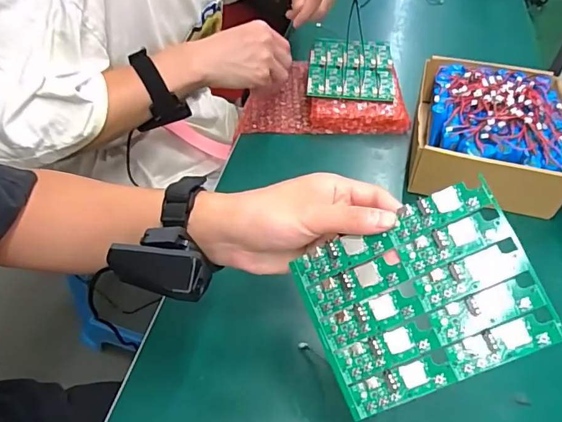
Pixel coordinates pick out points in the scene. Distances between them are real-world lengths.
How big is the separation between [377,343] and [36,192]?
0.958 ft

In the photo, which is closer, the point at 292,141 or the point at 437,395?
the point at 437,395

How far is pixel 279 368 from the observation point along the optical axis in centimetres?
40.8

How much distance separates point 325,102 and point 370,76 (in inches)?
3.41

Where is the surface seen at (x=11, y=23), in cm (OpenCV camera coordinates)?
(-25.4, -17.6, 45.7)

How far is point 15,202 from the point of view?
0.368m

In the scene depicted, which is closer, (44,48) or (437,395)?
(437,395)

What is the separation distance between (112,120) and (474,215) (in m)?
0.405

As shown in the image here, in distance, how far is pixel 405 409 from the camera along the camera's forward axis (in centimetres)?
37.9

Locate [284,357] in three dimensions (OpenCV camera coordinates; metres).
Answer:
(0.003, 0.133, 0.413)

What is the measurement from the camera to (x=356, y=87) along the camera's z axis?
0.637m

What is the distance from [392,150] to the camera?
0.622 meters

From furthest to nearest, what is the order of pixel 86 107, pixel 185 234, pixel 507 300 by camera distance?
pixel 86 107, pixel 185 234, pixel 507 300

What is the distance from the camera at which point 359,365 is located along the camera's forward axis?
31.3 centimetres

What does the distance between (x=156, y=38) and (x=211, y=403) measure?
17.64 inches

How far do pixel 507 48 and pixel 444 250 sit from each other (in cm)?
70.5

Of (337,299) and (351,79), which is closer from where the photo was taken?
(337,299)

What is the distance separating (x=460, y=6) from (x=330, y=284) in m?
0.819

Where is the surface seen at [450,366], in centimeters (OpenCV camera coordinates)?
(11.3, 10.4, 29.8)

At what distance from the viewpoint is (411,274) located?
1.023 feet

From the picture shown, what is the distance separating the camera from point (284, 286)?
447 millimetres

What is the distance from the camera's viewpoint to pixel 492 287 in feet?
0.969

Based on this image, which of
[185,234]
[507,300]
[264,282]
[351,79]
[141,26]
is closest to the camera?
[507,300]
